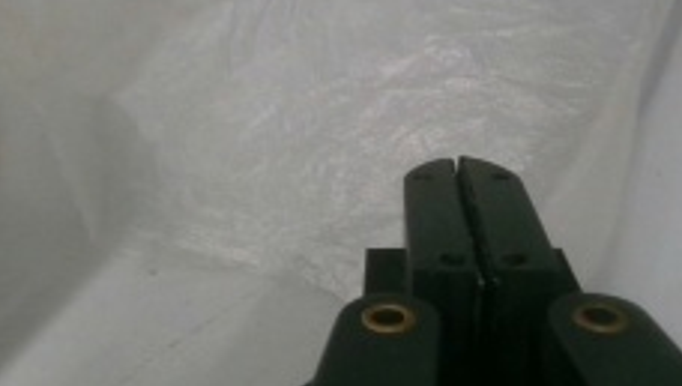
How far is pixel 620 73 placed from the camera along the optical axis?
13.6cm

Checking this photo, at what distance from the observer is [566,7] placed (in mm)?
148

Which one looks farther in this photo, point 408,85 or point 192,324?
point 408,85

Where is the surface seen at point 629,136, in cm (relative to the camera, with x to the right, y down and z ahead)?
(5.9, -1.2, 12.8)

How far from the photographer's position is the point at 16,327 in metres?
0.125

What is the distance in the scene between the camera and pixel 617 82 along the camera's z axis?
0.135 meters

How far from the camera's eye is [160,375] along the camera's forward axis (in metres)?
0.117

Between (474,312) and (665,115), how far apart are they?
79 mm

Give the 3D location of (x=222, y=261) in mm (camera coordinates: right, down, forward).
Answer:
(-22, 13, 127)

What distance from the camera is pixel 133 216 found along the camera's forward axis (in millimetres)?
135

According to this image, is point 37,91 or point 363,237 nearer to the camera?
point 363,237

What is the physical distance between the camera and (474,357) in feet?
0.258

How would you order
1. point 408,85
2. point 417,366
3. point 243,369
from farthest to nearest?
point 408,85
point 243,369
point 417,366

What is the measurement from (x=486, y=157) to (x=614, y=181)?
2.5cm

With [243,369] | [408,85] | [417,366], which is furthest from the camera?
[408,85]

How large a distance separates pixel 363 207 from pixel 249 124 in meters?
0.033

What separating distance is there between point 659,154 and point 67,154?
12.4 cm

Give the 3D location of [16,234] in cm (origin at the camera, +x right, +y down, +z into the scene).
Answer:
(-6.5, 0.8, 13.6)

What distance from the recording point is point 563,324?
6.9 centimetres

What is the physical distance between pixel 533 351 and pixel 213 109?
9.4 cm

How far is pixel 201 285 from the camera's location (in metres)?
0.125

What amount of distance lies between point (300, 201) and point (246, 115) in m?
0.026

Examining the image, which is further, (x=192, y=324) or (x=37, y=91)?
(x=37, y=91)
